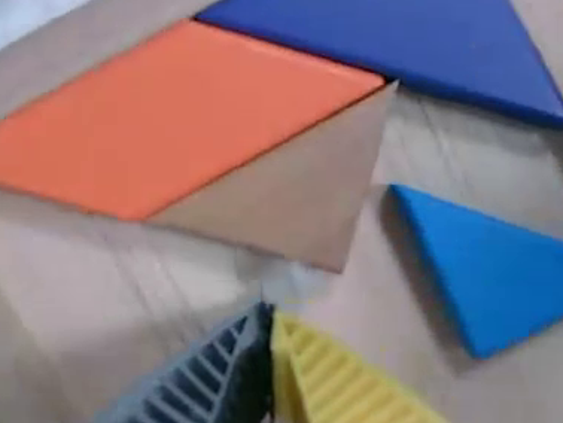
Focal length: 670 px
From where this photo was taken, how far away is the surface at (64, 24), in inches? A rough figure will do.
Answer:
5 in
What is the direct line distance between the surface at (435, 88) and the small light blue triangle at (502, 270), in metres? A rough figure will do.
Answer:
0.03 m
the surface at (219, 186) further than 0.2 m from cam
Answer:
no
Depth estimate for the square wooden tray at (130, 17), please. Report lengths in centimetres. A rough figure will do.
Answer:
12 cm
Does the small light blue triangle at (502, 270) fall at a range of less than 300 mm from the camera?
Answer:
yes
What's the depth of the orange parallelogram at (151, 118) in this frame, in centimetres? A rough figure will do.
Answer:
12 cm
